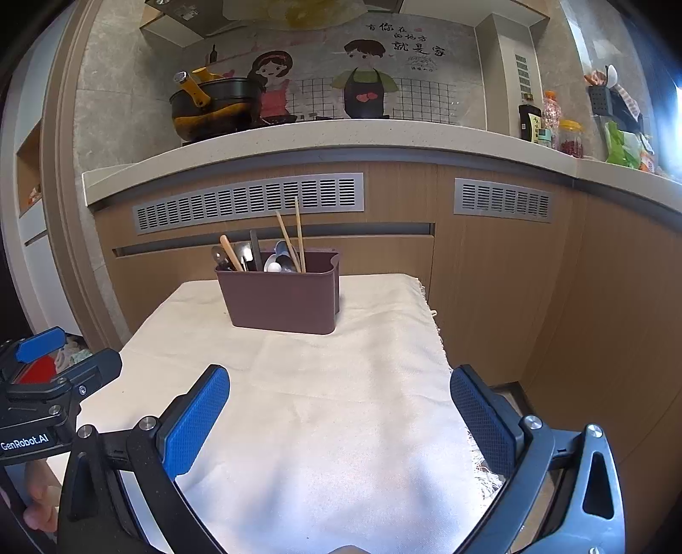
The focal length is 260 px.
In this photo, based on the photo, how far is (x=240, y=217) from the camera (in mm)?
520

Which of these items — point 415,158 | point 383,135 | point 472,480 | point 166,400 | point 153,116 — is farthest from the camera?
point 153,116

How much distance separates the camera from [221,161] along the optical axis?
450mm

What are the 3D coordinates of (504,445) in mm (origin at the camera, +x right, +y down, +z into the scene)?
(51, 48, 59)

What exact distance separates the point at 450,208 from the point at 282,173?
0.352m

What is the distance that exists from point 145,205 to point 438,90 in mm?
1120

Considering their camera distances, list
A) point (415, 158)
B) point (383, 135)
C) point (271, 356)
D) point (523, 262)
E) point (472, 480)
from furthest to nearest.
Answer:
point (523, 262) > point (415, 158) > point (383, 135) > point (271, 356) > point (472, 480)

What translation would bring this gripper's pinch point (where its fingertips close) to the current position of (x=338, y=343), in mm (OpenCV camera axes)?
(-3, 41, 238)

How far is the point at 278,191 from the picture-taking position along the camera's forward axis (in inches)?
19.46

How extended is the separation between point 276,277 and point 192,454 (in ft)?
0.961

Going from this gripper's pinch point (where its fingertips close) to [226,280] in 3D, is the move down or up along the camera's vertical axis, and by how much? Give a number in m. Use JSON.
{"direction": "up", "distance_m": 0.050}

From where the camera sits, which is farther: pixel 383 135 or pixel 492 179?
pixel 492 179

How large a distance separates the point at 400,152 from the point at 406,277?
0.838ft

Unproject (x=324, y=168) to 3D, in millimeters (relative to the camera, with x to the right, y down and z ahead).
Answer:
(-29, -235, 474)

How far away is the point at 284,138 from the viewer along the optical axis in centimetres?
42.5

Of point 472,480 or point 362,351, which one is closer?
point 472,480

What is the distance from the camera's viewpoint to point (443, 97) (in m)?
0.806

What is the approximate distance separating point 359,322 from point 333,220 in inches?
8.93

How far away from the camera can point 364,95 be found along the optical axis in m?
0.831

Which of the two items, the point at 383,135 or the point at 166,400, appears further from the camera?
the point at 383,135

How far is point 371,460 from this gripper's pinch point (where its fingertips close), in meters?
0.147

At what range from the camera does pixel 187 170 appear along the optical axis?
46.2cm

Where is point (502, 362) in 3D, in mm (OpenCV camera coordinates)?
(513, 231, 689)

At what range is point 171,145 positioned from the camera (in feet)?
2.755

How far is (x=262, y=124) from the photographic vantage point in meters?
0.892

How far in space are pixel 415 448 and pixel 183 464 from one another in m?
0.213

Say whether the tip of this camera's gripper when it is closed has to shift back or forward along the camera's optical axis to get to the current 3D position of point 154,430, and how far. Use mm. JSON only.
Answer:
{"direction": "back", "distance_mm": 70}
